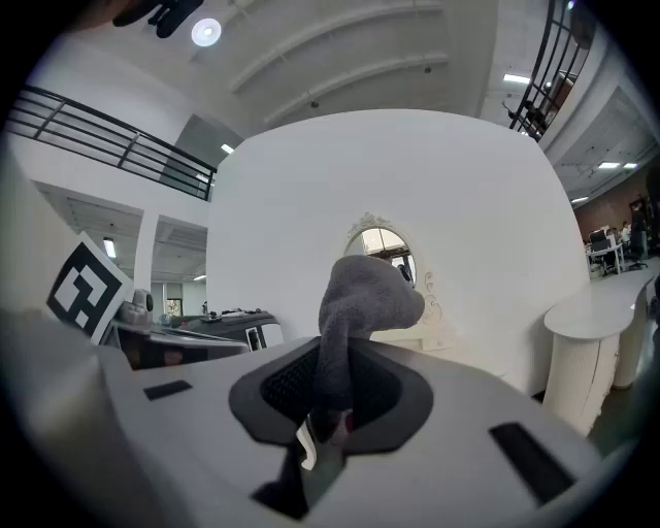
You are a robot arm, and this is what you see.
<question>How far off is the surface at (428, 311) from whoever took this picture in metres?</question>
<answer>0.78 m</answer>
<question>Between the surface at (273, 132) and the surface at (265, 268), which is further from where the shot was taken?</question>
<answer>the surface at (273, 132)</answer>
<question>does the surface at (250, 187) sit closer to the lens than the surface at (205, 233) does
(yes/no)</question>
<answer>yes</answer>
<question>Range to the surface at (422, 272) in metres?</question>
<answer>0.82 m</answer>
<question>how far is it the surface at (422, 272) to the surface at (339, 203)
Use metres.</question>
<answer>0.72 m</answer>
<question>How far do you reckon the surface at (273, 132) is from the surface at (265, 268) in metres?</question>
<answer>1.80 m</answer>
<question>How far is the surface at (339, 203) from me, looking through this camera in metres?</question>
<answer>1.09 m</answer>
